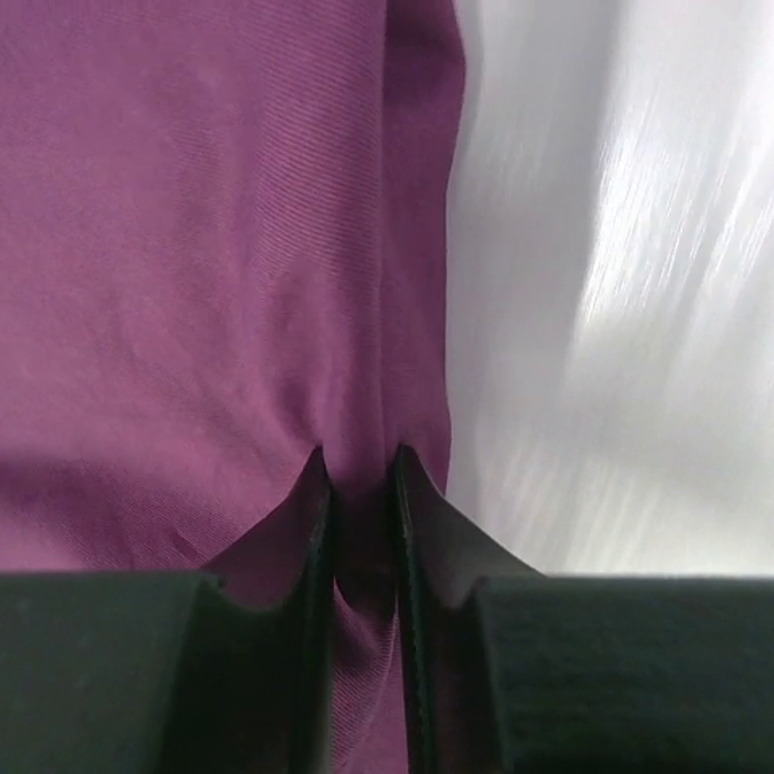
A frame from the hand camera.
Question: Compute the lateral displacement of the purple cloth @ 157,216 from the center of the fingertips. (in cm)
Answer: 5.6 left

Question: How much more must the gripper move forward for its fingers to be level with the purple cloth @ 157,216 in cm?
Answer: 5.8

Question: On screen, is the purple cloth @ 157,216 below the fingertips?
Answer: no

